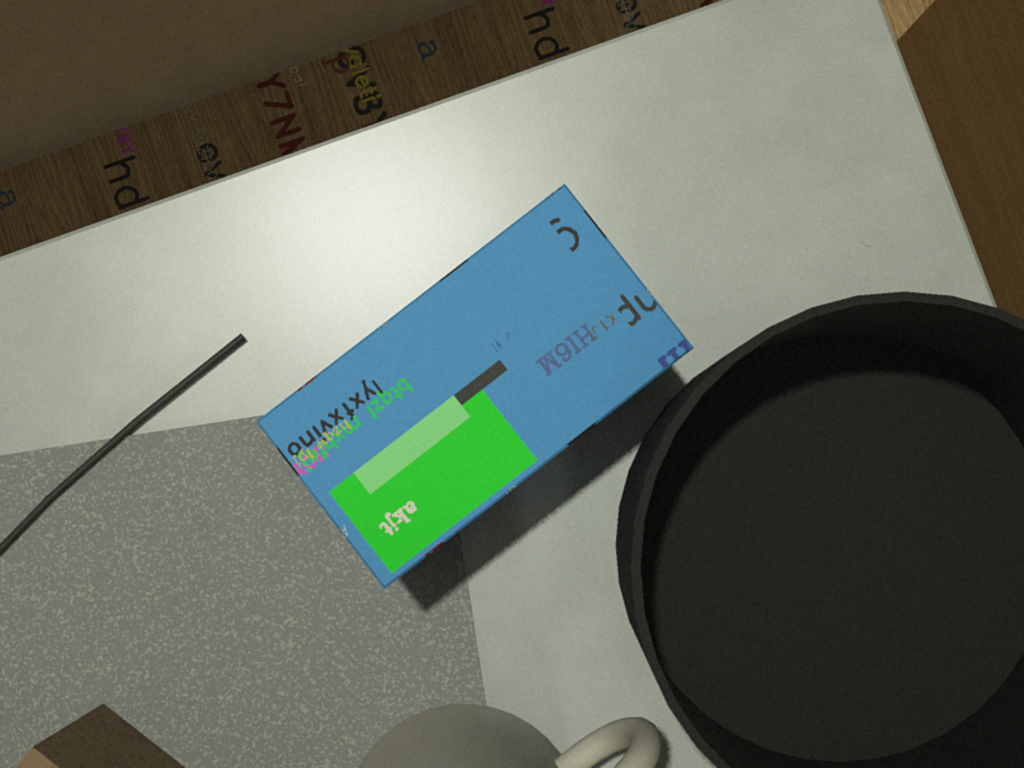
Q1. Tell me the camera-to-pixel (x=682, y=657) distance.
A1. About 50.5 cm.

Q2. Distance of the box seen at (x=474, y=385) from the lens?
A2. About 43.9 cm.

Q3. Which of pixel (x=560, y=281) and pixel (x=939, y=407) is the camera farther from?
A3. Pixel (x=939, y=407).

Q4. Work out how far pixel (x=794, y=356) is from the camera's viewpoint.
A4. About 51.1 cm.

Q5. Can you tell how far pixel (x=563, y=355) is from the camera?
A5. About 44.0 cm.

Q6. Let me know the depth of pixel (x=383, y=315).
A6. About 51.5 cm.

